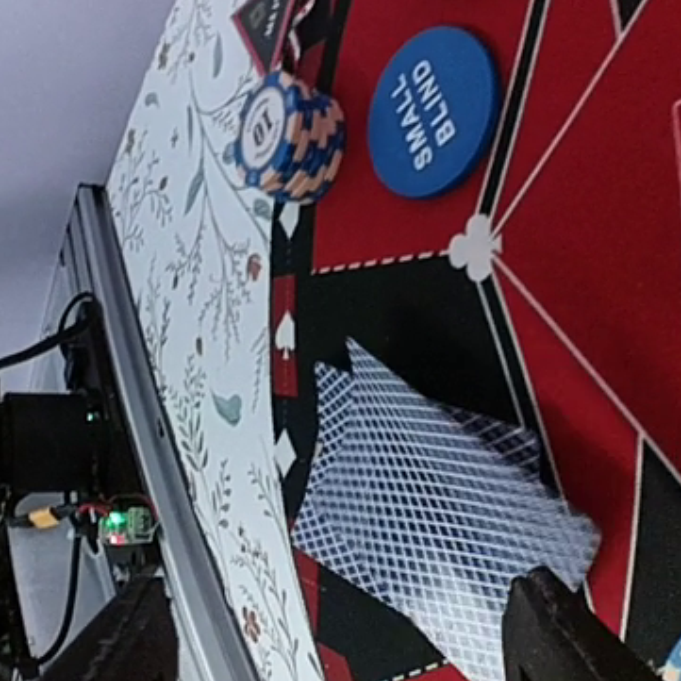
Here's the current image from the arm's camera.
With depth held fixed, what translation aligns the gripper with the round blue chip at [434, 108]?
Right: 0.027m / up: 0.057m.

